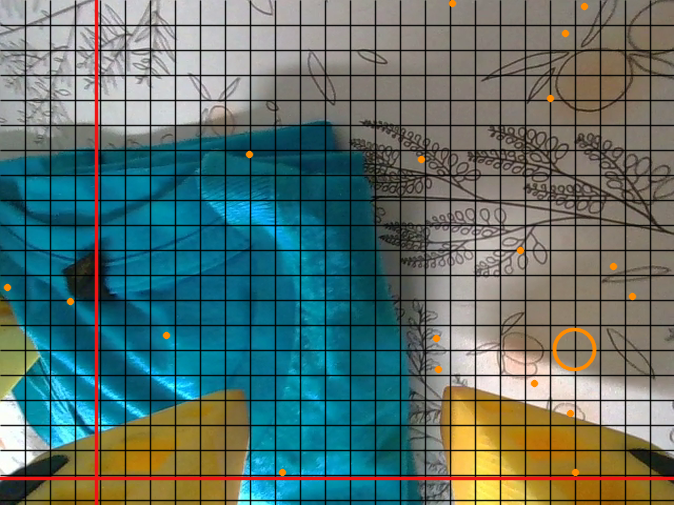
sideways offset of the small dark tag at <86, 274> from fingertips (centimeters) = left by 8.2
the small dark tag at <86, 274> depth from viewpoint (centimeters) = 13.1
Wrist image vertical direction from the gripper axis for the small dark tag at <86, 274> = up
